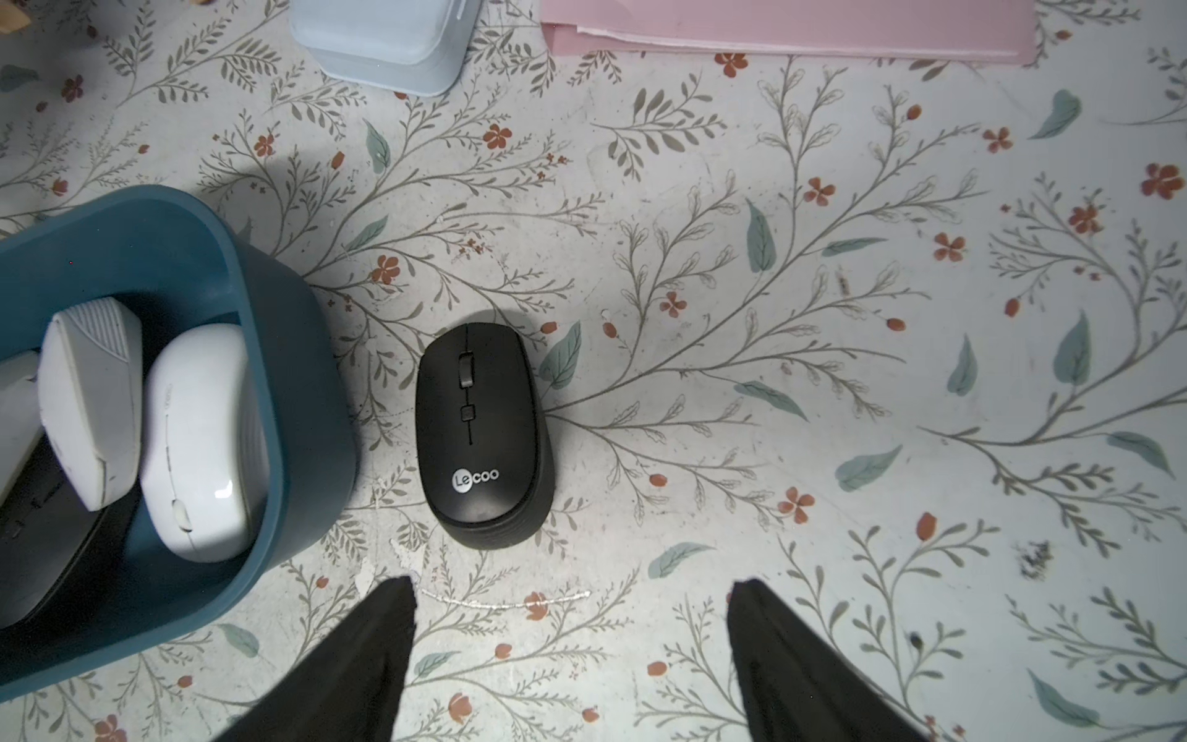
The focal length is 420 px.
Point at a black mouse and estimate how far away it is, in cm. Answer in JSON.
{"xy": [484, 449], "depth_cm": 18.0}
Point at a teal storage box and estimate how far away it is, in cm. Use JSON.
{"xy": [146, 248], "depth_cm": 19.5}
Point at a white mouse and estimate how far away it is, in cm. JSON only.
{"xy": [204, 467], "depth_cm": 19.1}
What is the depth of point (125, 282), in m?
0.210
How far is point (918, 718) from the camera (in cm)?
17.7
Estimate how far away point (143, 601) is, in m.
0.215
